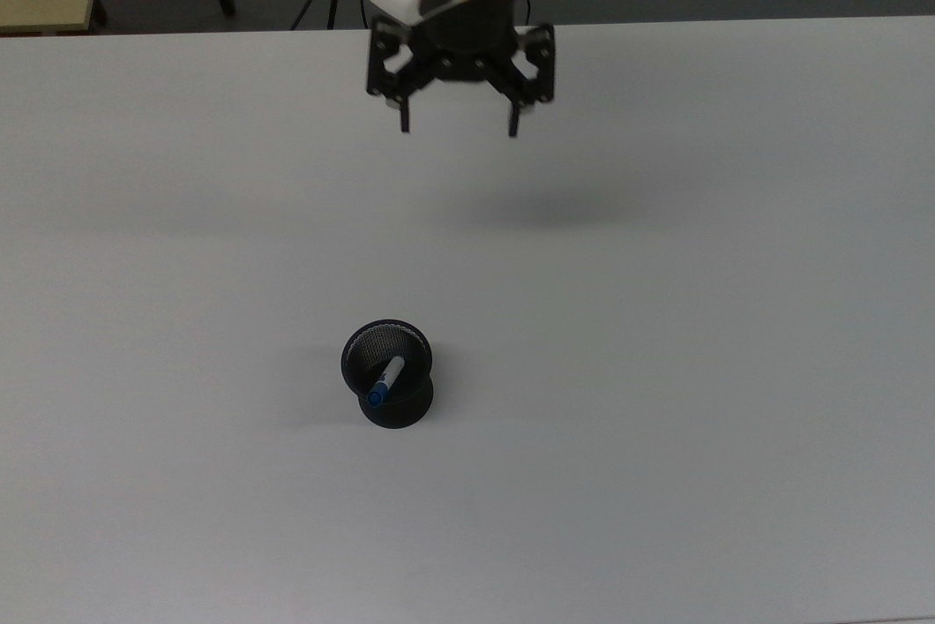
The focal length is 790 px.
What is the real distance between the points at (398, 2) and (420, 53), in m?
0.122
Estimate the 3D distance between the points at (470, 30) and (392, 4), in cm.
8.3
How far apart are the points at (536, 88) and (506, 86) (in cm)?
2.6
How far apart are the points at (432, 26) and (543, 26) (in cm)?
9.8
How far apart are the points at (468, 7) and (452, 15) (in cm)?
1.4
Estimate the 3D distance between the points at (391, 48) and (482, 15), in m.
0.095
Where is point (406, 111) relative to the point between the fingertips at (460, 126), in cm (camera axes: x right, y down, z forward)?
-4.3, -0.5, -3.2
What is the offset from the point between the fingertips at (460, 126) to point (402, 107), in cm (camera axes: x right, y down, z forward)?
-4.5, -0.7, -3.6
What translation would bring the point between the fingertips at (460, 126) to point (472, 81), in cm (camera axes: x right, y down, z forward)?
1.3, -2.1, -6.0
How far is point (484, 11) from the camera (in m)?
0.538
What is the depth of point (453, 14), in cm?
53.9
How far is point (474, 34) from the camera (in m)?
0.554
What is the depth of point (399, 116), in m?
0.664
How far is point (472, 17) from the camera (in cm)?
54.1
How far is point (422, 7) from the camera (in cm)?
49.1
